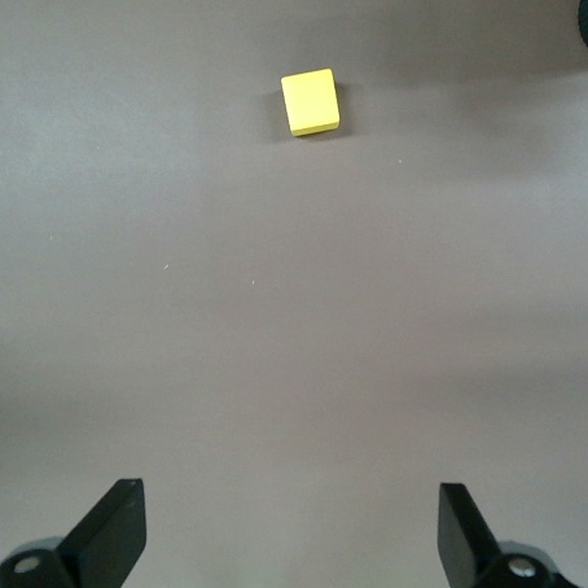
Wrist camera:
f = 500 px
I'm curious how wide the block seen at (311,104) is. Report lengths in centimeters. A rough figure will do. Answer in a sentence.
Measured across, the block seen at (311,104) comes to 5 centimeters.
